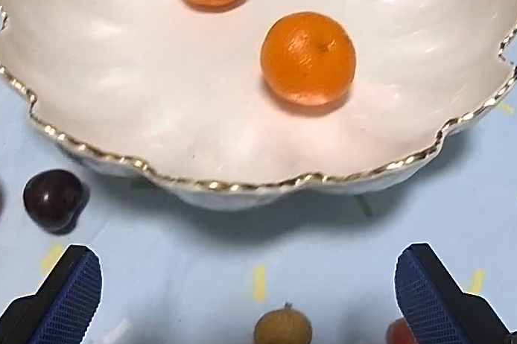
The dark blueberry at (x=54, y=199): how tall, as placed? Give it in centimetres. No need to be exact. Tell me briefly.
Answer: Its top is 2 centimetres up.
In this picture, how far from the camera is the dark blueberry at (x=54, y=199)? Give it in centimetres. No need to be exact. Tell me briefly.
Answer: Approximately 19 centimetres.
